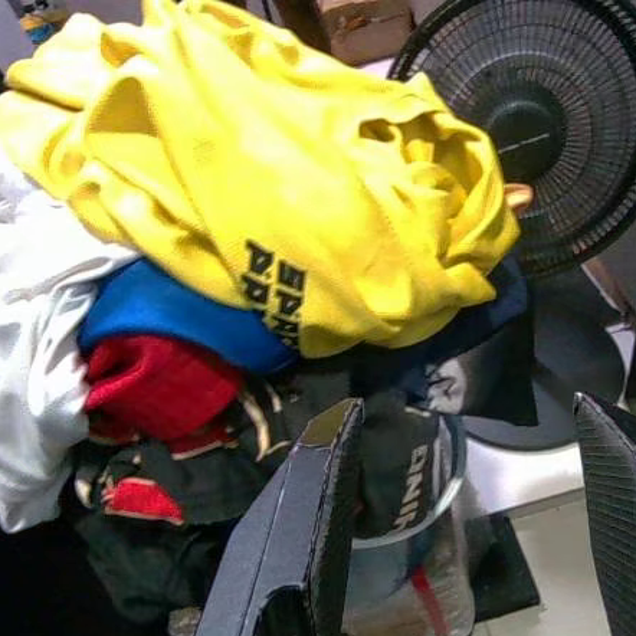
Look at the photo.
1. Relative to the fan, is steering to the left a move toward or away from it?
Away from.
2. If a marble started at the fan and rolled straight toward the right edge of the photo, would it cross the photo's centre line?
No.
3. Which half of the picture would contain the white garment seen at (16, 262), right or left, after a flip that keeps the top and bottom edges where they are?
Right.
